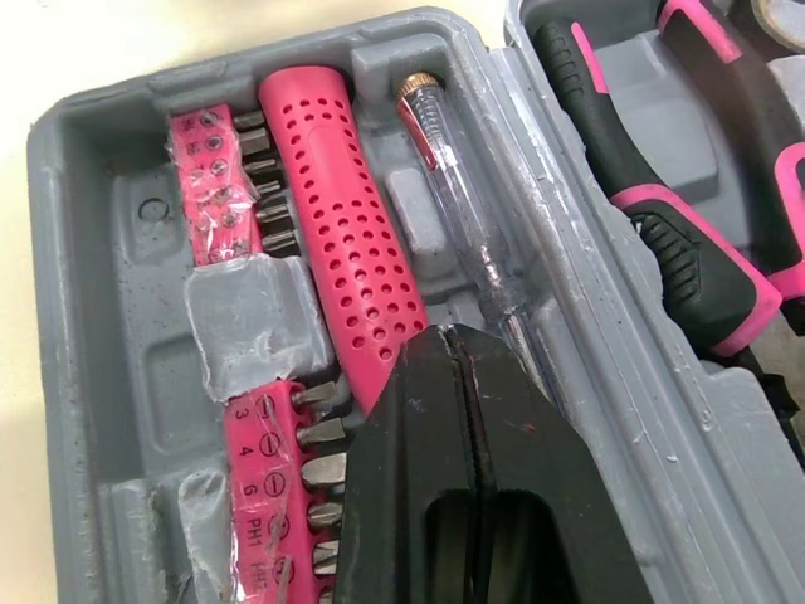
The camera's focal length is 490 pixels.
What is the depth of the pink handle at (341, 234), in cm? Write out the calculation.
Physical span ≈ 2.1 cm
Endpoints: (307, 246), (389, 218)
Span in pixels = √((389 − 307)² + (246 − 218)²) = 87 px
Depth = focal length × physical span ÷ span in pixels = 490 × 2.1 ÷ 87 = 11.8 cm
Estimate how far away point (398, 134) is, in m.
0.134
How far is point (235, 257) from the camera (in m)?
0.115
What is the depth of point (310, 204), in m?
0.117
